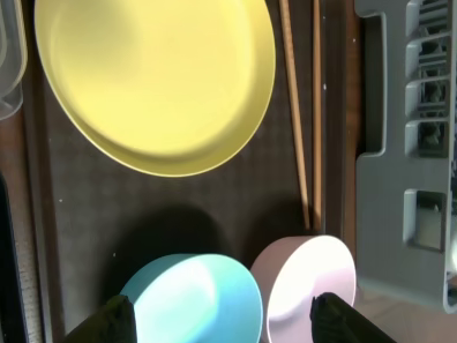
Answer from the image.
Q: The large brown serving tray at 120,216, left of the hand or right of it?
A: That's left.
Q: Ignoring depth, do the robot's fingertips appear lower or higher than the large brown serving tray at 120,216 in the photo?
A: The robot's fingertips are lower in the photo.
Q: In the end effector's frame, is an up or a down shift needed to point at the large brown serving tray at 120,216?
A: Shift down.
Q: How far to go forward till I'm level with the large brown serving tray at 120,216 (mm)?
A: Around 160 millimetres forward.
